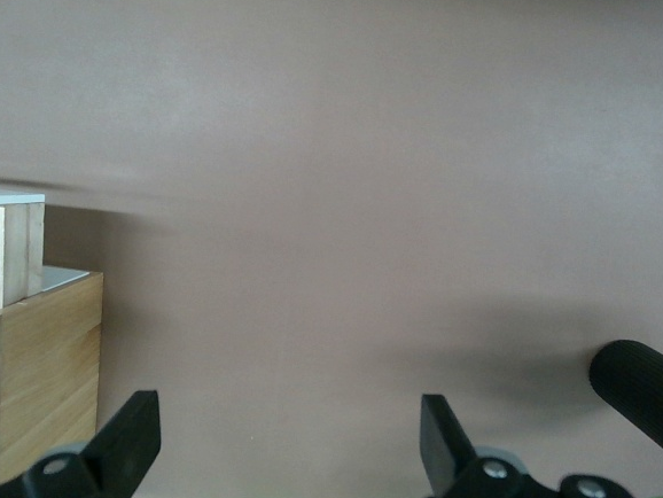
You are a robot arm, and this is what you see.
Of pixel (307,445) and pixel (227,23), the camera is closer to pixel (227,23).
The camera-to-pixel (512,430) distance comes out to 0.651 metres.
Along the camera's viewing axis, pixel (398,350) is 0.633 metres out.
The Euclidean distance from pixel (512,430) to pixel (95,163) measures 0.701 metres.
